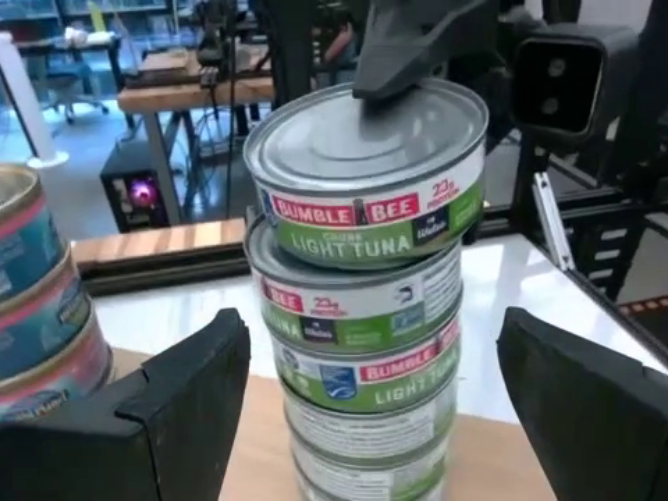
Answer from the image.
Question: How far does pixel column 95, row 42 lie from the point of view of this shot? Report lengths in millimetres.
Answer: Roughly 3215 millimetres from the viewpoint.

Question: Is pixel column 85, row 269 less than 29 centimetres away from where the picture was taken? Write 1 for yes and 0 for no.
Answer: 0

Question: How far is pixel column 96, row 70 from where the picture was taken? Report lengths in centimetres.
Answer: About 361.1 centimetres from the camera.

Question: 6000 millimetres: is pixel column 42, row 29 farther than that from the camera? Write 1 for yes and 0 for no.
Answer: 0

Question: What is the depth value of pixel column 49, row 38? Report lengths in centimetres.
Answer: I'd say 332.4 centimetres.

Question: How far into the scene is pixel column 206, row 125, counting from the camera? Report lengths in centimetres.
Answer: Roughly 280.3 centimetres.

